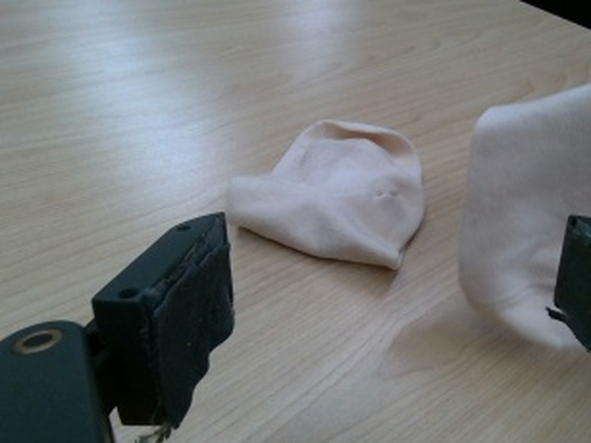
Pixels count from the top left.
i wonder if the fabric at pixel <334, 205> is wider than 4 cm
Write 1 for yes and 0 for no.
1
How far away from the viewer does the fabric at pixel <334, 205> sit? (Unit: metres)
0.193 m
